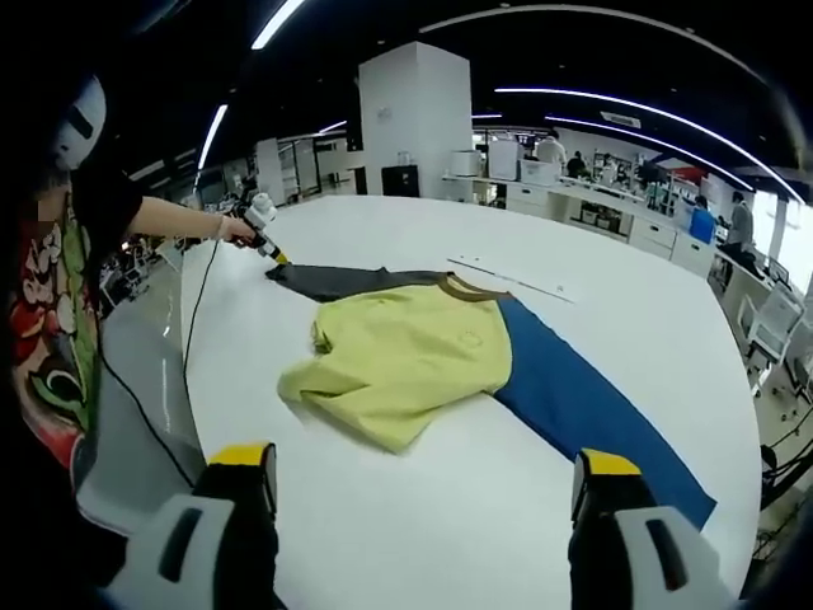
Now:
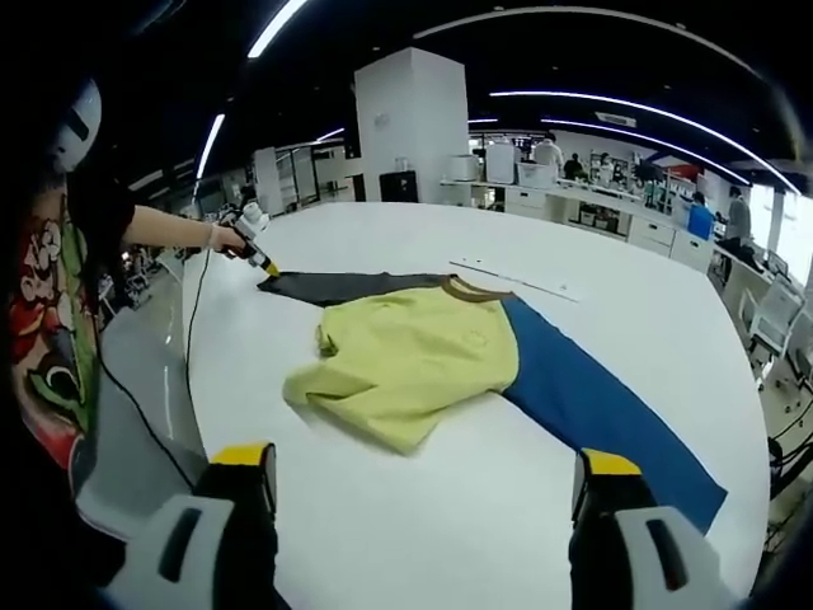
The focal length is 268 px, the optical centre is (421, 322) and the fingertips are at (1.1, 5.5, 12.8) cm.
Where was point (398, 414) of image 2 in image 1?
[391, 413]
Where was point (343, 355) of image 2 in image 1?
[338, 352]
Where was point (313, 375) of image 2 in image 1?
[306, 372]
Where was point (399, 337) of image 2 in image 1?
[394, 335]
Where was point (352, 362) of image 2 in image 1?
[346, 360]
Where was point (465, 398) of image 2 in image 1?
[458, 398]
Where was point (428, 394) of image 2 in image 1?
[421, 394]
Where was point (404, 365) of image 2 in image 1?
[399, 364]
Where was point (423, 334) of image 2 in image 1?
[419, 333]
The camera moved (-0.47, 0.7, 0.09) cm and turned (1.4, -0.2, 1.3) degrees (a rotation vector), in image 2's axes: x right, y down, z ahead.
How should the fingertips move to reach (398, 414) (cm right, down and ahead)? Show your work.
Match in image 1: (391, 413)
Lens distortion: small
With the camera's turn undone = (391, 413) rotated by (-1.4, 0.2, -1.3) degrees = (394, 421)
Disparity in y = 421 - 414 = 7 px, too small to triangulate
Estimated depth ≈ 24.8 cm
Right of the camera ≈ -2.3 cm
Down from the camera ≈ 8.8 cm
Offset = (right, down, depth) - fingertips = (-2.3, 8.8, 24.8) - (1.1, 5.5, 12.8) = (-3.4, 3.3, 12.0) cm
Between the fingers? no
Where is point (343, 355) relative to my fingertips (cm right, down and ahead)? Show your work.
Match in image 1: (338, 352)
Lens distortion: small
With the camera's turn undone = (338, 352) rotated by (-1.4, 0.2, -1.3) degrees = (340, 360)
Disparity in y = 360 - 355 = 5 px, too small to triangulate
Estimated depth ≈ 29.3 cm
Right of the camera ≈ -8.9 cm
Down from the camera ≈ 3.7 cm
Offset = (right, down, depth) - fingertips = (-8.9, 3.7, 29.3) - (1.1, 5.5, 12.8) = (-10.0, -1.8, 16.5) cm
Between the fingers? no
